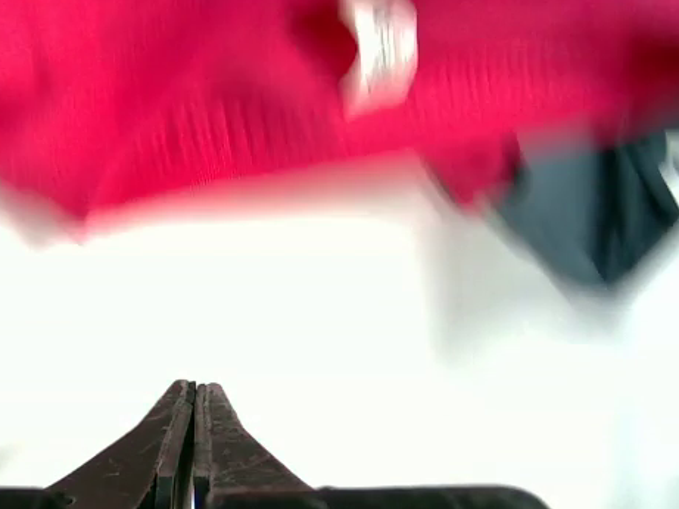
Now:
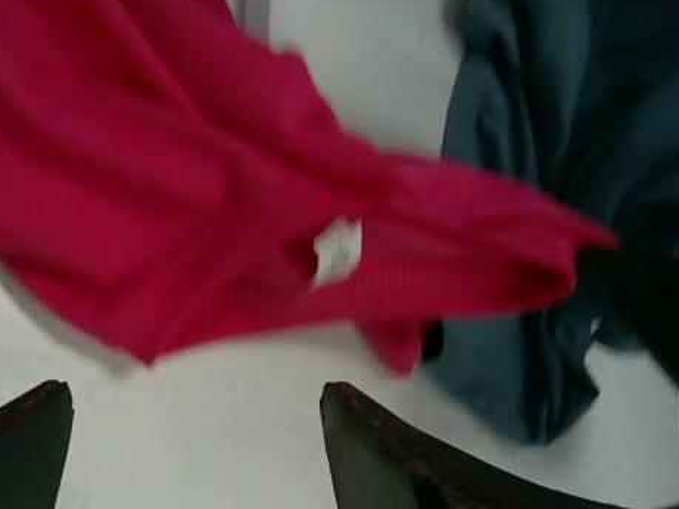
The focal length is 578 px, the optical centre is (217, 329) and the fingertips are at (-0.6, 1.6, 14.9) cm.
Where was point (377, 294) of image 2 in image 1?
[453, 100]
